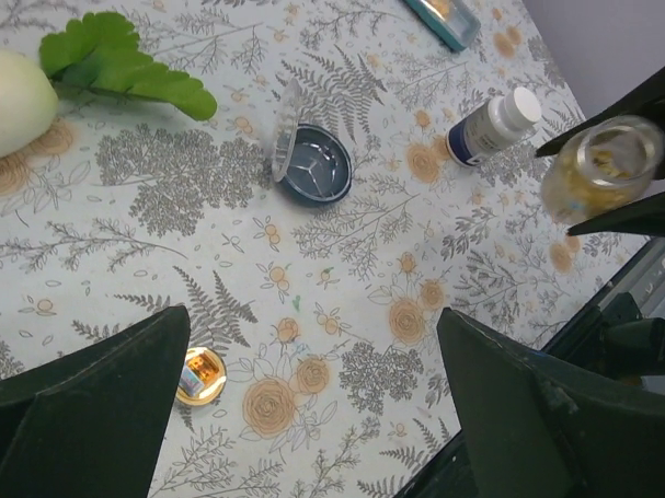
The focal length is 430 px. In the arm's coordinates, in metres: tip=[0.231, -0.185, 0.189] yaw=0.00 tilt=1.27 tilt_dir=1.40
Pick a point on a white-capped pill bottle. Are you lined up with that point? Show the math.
White-capped pill bottle: at (493, 125)
Spot straight below the gripper: (200, 365)
Gap right in the image ≈ 0.247 m
Gap up in the image ≈ 0.239 m
Image right, in the arm's axes = (cos(yaw), sin(yaw)) = (cos(0.00), sin(0.00)) = (1.000, 0.000)
Image up, in the arm's axes = (-sin(yaw), cos(yaw)) = (0.000, 1.000)
Move = gap right * image right + gap up * image up = 0.247 * (1.000, 0.000) + 0.239 * (0.000, 1.000) = (0.247, 0.239) m
New position = tip + move = (0.231, -0.185) + (0.247, 0.239) = (0.478, 0.054) m
Length of the move = sqrt(0.247^2 + 0.239^2) = 0.344 m
Lined up (within 0.02 m)? 0.344 >= 0.02, so no
